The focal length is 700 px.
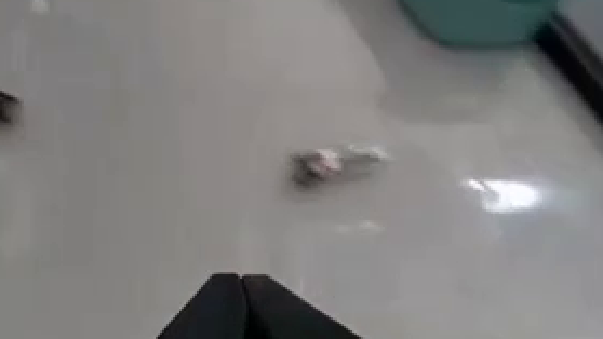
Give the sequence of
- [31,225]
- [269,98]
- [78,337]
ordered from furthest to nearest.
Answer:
[269,98]
[31,225]
[78,337]

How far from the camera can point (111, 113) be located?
0.35 metres

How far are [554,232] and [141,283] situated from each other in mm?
221

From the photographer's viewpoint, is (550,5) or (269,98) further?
(550,5)

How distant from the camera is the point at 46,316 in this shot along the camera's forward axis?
0.27m

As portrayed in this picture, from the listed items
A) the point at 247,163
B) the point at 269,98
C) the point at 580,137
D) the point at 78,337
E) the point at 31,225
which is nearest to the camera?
the point at 78,337

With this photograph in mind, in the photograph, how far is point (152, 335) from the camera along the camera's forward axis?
10.94 inches

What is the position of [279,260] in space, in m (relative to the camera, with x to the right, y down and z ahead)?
(-0.011, 0.042, 0.324)

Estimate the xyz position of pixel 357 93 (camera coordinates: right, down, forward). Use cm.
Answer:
(3.0, -4.4, 42.5)

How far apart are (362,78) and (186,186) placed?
0.15m

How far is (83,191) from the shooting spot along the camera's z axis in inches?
12.42

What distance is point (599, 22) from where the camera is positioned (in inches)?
93.45

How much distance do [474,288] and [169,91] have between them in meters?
0.18

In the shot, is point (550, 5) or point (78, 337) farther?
point (550, 5)

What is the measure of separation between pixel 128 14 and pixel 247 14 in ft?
0.25

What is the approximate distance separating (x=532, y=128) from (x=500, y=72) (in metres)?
0.05

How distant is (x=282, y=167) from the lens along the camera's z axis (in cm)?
36.5

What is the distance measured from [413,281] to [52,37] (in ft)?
0.76

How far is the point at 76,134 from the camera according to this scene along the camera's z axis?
33.7 cm

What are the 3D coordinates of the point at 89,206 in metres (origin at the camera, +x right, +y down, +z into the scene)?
(-0.097, 0.017, 0.311)

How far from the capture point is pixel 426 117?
1.405 feet

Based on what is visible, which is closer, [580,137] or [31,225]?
[31,225]

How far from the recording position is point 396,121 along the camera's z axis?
16.42 inches
